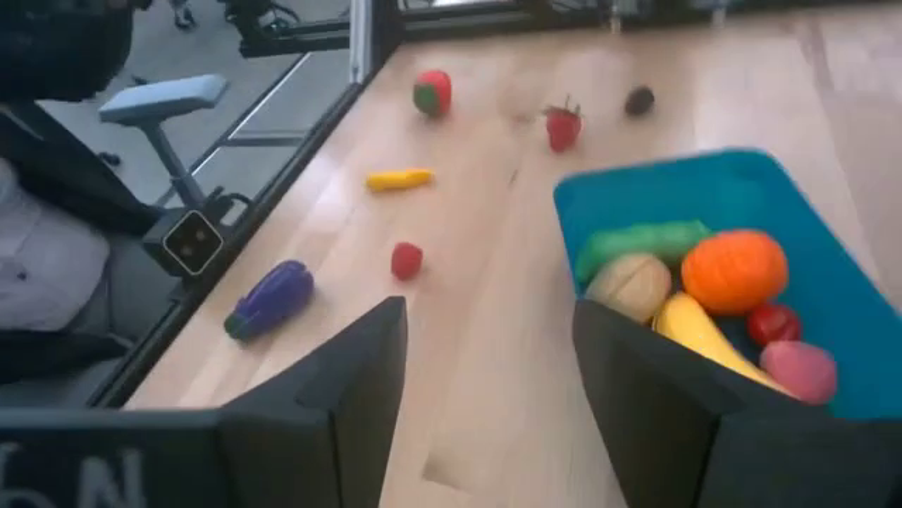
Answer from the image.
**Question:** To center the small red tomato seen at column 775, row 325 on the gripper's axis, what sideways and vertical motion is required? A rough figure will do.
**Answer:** 17cm right; 7cm down.

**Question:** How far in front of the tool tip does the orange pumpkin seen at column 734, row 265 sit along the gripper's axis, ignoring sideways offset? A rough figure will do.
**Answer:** 14cm.

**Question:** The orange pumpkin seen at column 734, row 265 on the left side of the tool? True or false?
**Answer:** False.

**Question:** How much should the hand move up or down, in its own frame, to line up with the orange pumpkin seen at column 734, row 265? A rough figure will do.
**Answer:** 4cm down.

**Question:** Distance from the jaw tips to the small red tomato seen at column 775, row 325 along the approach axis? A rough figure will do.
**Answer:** 12cm.

